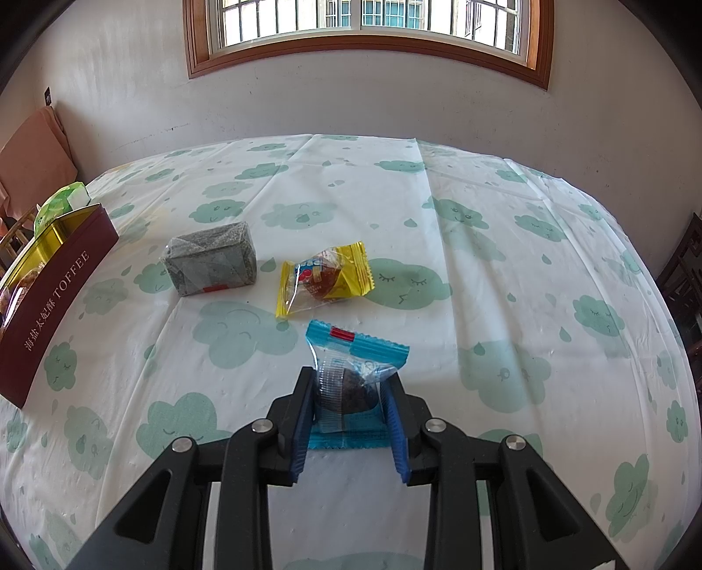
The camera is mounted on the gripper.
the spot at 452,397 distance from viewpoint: 4.8 in
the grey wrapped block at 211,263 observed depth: 6.0 in
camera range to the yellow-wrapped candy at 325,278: 5.8 in
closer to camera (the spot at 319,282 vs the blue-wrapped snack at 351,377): The blue-wrapped snack at 351,377
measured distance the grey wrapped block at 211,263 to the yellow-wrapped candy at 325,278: 2.9 in
